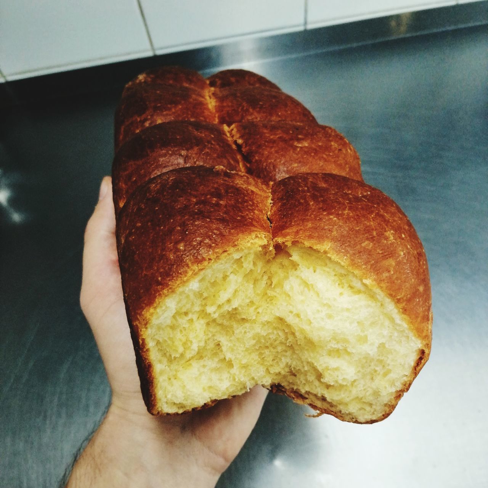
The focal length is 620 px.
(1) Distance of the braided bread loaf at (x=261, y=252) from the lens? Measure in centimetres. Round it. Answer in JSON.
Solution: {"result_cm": 28}
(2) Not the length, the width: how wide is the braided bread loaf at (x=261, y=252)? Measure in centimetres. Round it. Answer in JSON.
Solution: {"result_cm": 13}
